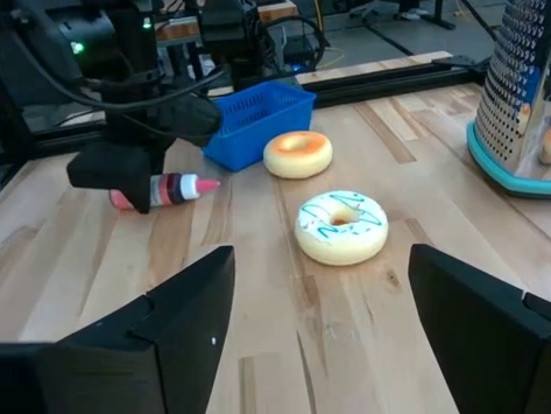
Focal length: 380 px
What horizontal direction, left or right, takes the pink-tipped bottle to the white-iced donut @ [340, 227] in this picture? right
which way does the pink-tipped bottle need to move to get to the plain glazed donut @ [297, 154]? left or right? right
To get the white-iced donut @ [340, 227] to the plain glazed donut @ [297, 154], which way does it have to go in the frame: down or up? up
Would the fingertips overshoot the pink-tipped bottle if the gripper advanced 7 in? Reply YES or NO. NO
